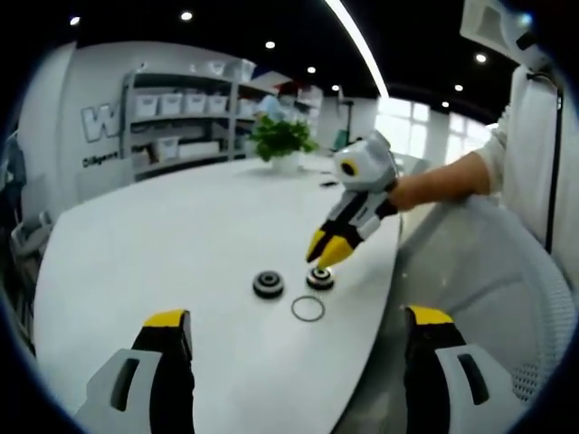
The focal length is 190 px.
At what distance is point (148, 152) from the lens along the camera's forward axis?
1.851m

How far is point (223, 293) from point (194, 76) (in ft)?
8.333

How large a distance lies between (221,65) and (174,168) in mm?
1624

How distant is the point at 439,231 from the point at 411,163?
17.055 feet

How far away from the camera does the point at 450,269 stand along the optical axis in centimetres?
19.7

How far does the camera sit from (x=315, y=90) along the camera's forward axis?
4.037 meters

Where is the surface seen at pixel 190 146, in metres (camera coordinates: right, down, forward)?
(-1.413, -1.037, 2.198)

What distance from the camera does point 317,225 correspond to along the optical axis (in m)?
0.466

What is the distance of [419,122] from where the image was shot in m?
3.852

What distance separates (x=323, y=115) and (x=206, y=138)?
364.3cm

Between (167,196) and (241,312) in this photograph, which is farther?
(167,196)

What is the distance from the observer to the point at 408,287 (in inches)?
11.25

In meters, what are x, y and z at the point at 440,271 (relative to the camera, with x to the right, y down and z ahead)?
(0.221, 0.075, 0.225)

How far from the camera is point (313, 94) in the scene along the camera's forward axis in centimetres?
403.2

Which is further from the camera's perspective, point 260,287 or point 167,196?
point 167,196

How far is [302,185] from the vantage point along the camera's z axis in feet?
2.652

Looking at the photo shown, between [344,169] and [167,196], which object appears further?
[167,196]

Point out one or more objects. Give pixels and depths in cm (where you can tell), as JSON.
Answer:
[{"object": "potted plant", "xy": [282, 137], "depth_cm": 87.0}, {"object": "loose black rubber ring", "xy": [308, 308]}]
